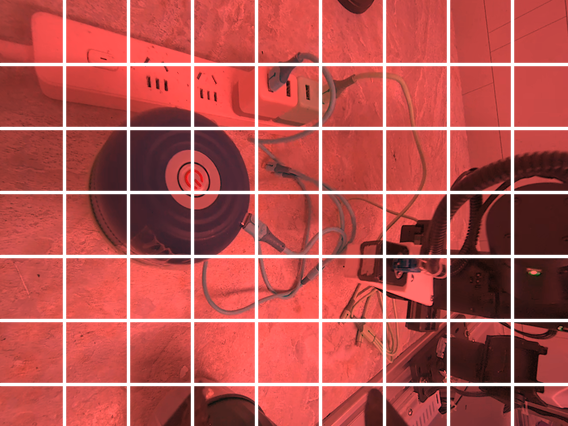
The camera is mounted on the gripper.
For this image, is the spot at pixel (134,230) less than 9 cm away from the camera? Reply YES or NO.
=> NO
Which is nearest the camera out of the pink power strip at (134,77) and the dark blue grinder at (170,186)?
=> dark blue grinder
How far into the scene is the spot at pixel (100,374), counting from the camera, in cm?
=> 21.1
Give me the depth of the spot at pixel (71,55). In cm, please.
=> 20.1
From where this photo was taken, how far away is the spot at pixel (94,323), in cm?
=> 21.3
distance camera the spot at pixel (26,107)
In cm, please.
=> 20.5
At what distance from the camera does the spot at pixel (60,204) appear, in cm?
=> 21.0
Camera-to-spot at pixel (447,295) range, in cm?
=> 27.4
